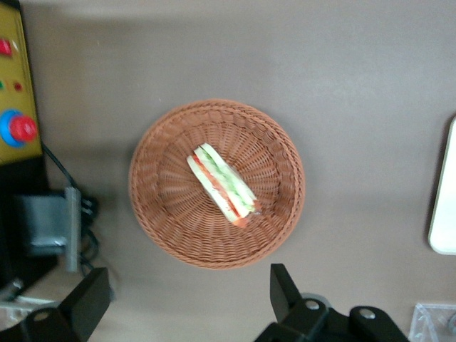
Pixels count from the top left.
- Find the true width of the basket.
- about 29.1 cm
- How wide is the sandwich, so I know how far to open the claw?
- about 5.4 cm
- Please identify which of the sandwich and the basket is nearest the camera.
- the sandwich
